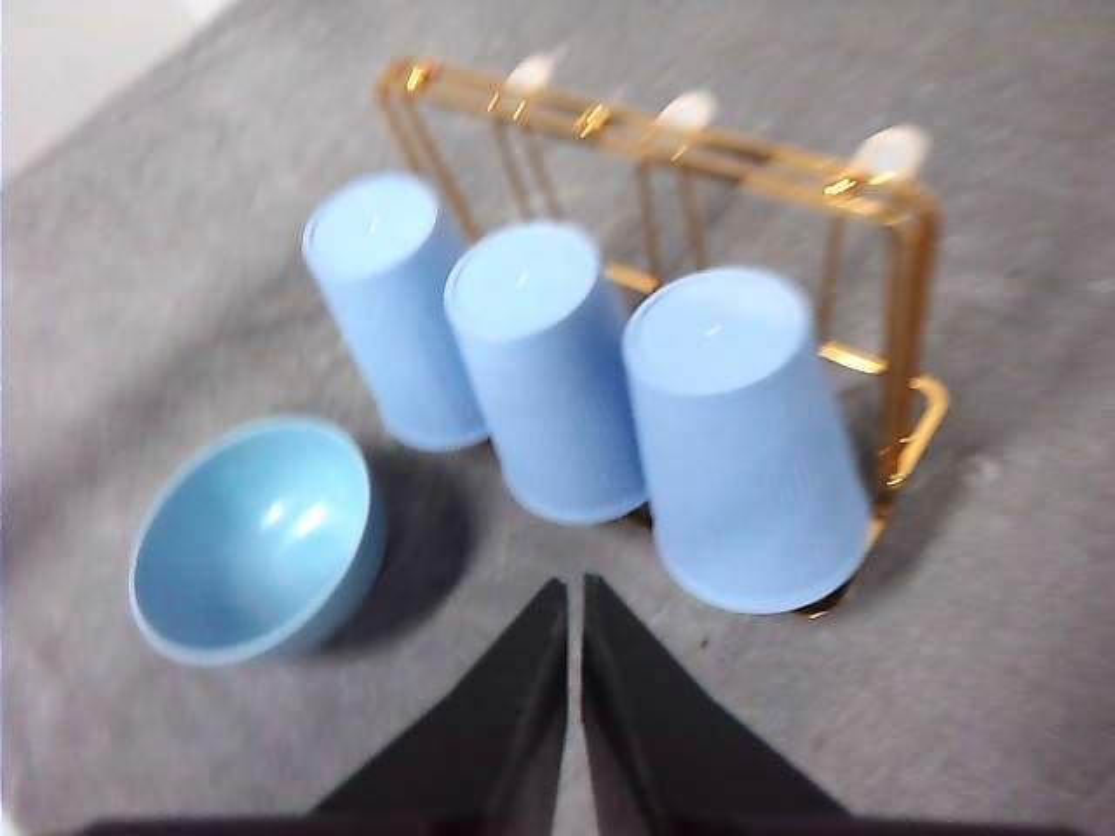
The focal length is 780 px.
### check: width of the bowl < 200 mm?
Yes

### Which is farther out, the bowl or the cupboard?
bowl

